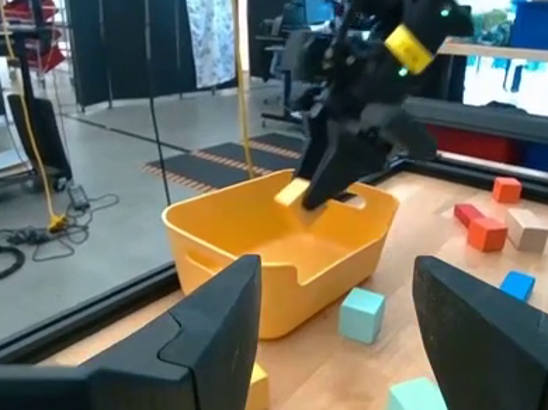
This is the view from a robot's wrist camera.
[request] If the gripper sweeps from the far right of the camera view to the far left, does it pass the light-blue cube located at (x=361, y=318) after or before passing its current position?
[reply] Before.
[request] If my eyes are on the light blue cube located at (x=517, y=278) and I'm where the camera is, should I glance right or left to spot the light-blue cube located at (x=361, y=318)?
[reply] Left.
